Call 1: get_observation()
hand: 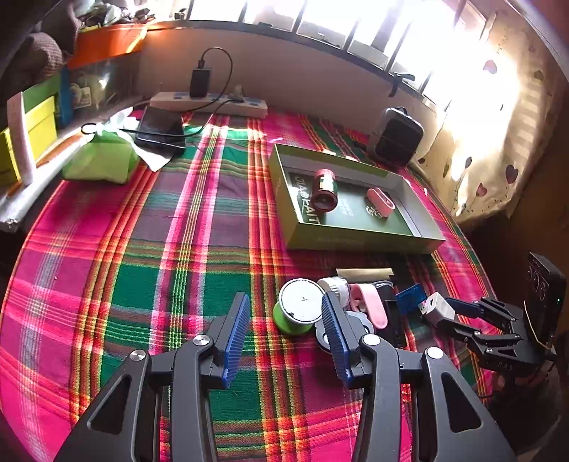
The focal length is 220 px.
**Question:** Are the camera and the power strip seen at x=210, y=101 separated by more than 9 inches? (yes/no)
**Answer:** yes

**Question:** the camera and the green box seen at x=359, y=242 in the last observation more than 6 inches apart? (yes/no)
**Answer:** yes

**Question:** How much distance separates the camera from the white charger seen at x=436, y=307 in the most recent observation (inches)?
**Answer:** 7.5 inches

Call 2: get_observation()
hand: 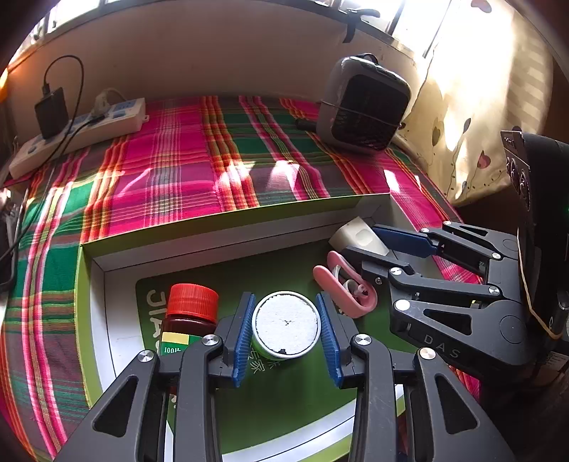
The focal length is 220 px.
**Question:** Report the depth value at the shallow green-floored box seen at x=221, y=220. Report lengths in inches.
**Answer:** 5.0 inches

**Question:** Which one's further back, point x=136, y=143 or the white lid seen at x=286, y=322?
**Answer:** point x=136, y=143

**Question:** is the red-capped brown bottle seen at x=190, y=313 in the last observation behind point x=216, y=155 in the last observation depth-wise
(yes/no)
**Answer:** no

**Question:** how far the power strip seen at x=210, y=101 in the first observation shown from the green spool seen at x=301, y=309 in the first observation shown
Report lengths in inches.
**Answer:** 16.9 inches

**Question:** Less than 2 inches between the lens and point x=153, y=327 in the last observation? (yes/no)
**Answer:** no

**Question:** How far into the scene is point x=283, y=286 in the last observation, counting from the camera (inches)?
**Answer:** 5.7 inches

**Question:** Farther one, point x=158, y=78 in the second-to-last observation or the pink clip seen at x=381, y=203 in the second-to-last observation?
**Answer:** point x=158, y=78 in the second-to-last observation

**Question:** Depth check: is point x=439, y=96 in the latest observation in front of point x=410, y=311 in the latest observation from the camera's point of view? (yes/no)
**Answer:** no

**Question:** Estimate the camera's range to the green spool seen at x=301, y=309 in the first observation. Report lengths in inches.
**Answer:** 5.4 inches

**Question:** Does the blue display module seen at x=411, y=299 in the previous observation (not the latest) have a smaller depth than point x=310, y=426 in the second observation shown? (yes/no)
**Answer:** no

